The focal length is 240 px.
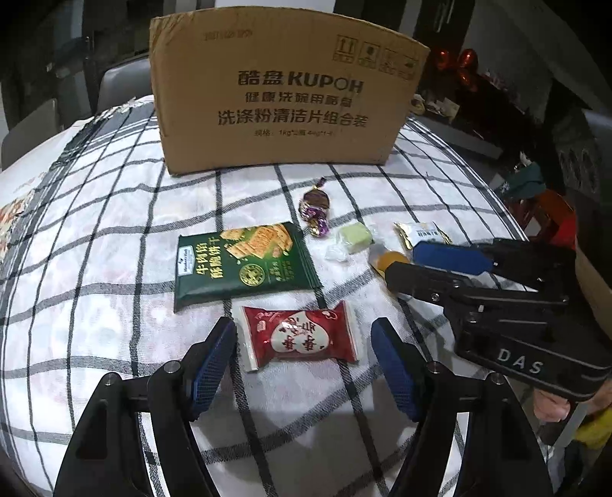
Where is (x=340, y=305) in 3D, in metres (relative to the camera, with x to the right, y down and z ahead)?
(0.021, 0.025, 0.128)

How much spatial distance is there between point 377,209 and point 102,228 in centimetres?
24.3

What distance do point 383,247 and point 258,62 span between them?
169 millimetres

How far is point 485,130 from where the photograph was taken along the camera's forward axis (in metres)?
2.00

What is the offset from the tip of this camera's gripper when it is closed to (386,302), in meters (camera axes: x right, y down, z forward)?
(0.054, -0.007, 0.014)

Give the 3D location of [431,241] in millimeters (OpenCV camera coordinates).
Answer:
(107, -16, 176)

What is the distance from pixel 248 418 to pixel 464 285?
4.89 inches

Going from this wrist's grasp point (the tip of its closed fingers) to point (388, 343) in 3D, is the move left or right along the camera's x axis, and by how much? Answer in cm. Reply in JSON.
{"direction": "right", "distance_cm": 3.6}

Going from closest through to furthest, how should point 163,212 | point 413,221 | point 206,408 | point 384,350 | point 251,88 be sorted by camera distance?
point 206,408, point 384,350, point 251,88, point 163,212, point 413,221

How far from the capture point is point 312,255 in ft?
0.52

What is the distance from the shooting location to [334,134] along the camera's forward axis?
19.7 centimetres

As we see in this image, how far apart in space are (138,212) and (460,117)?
3.07 m

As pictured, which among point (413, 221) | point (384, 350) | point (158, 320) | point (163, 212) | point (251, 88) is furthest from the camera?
point (413, 221)

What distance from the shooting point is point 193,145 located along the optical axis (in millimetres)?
166

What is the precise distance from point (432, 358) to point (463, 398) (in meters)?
0.07

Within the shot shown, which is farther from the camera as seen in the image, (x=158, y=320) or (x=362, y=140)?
(x=362, y=140)

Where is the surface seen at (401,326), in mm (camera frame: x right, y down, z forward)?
(62, 42, 136)

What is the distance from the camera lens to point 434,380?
0.07m

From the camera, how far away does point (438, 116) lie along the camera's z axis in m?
1.74

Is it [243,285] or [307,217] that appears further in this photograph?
[307,217]

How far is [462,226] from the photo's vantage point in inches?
8.23

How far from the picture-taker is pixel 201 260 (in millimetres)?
130

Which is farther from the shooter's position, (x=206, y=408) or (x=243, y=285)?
(x=243, y=285)

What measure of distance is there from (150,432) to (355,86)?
10.93 inches

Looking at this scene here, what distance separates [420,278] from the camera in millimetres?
115

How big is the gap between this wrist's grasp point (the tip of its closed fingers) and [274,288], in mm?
25

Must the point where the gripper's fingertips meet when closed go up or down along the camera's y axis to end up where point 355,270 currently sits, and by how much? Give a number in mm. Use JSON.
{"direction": "up", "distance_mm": 28}
